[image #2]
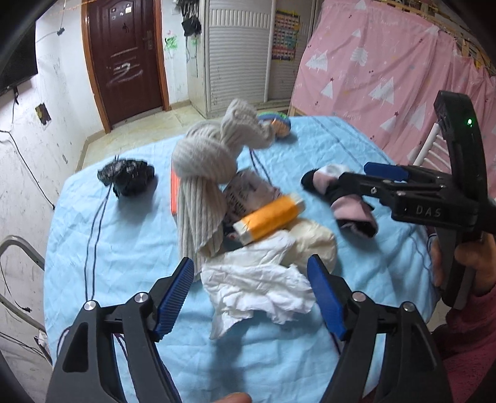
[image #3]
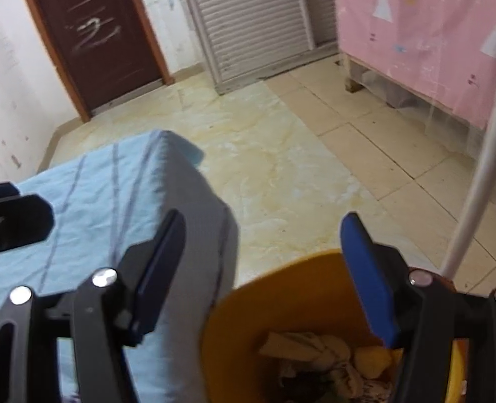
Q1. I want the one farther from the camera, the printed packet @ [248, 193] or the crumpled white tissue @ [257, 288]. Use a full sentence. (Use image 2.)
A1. Between the printed packet @ [248, 193] and the crumpled white tissue @ [257, 288], the more distant from the lens is the printed packet.

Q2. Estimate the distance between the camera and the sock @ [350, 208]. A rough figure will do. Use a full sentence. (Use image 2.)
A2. Relative to the camera, the sock @ [350, 208] sits at a depth of 14 cm.

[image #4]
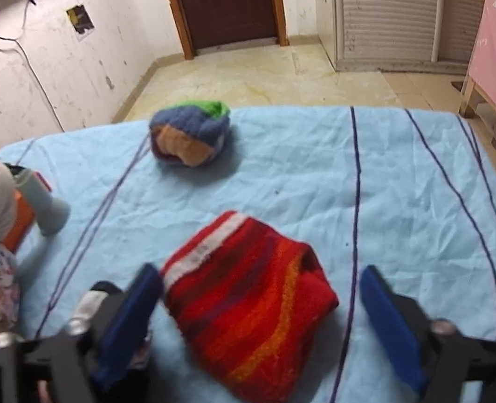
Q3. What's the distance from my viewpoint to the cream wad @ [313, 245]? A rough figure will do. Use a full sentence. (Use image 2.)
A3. Seen from the camera, the cream wad @ [313, 245] lies at a depth of 13 cm.

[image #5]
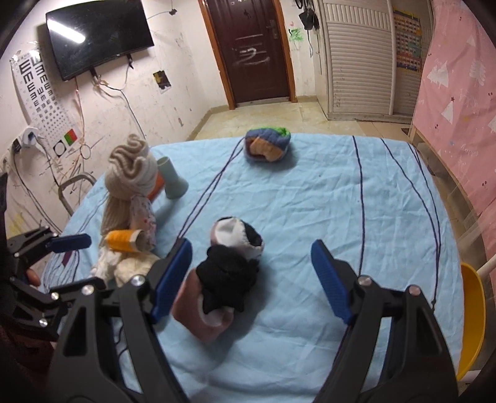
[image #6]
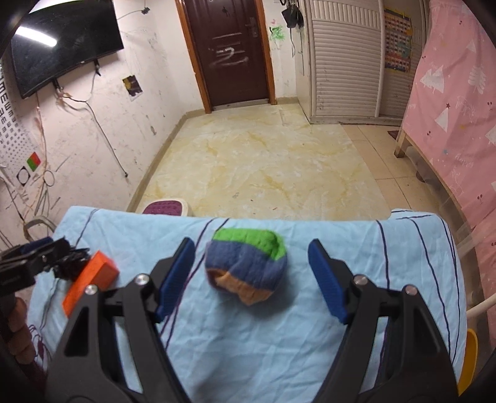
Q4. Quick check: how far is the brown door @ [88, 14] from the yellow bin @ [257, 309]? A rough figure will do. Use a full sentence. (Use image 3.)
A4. A string stretched from the brown door @ [88, 14] to the yellow bin @ [257, 309] would measure 255 cm.

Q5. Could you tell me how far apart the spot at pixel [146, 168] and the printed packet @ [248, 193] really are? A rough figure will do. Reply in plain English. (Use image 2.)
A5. Straight-line distance, the spot at pixel [146, 168] to the printed packet @ [248, 193]: 13 cm.

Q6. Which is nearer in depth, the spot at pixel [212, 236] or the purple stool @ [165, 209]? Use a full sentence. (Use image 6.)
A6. Between the spot at pixel [212, 236] and the purple stool @ [165, 209], the one more in the foreground is the spot at pixel [212, 236].

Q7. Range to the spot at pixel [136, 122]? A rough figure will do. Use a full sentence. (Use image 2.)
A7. The spot at pixel [136, 122] appears at a camera distance of 186 cm.

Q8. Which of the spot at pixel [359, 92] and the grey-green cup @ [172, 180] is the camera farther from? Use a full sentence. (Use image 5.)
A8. Between the spot at pixel [359, 92] and the grey-green cup @ [172, 180], the greater distance from the camera belongs to the spot at pixel [359, 92].

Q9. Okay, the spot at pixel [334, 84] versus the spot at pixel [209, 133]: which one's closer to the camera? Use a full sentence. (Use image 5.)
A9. Measured from the camera, the closer of the spot at pixel [334, 84] and the spot at pixel [209, 133] is the spot at pixel [334, 84].

